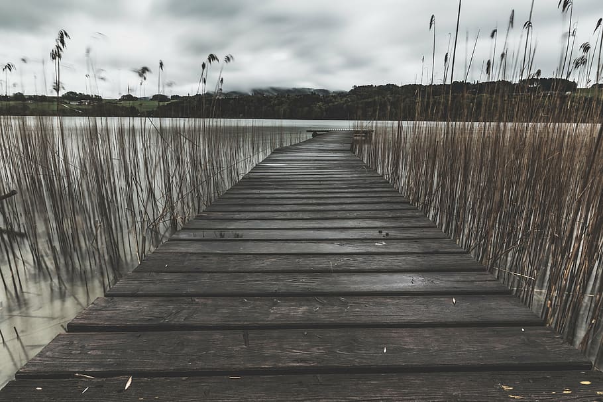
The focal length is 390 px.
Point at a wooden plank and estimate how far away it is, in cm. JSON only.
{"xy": [302, 350], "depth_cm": 84.6}
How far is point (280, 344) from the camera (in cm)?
86.4
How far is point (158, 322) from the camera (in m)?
0.925
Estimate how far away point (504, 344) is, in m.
0.866
